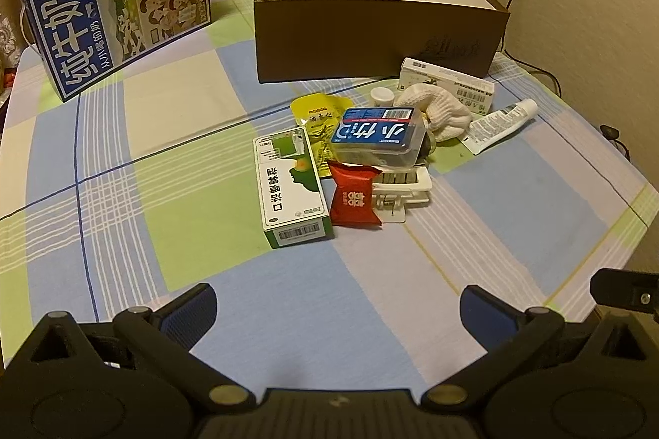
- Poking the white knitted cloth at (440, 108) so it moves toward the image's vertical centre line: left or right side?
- Right.
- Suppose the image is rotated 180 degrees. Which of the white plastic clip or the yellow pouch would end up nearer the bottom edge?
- The yellow pouch.
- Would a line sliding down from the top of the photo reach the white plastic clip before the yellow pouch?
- No.
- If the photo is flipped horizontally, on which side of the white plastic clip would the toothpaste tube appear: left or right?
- Left.
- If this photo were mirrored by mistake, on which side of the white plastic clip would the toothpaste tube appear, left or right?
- Left.
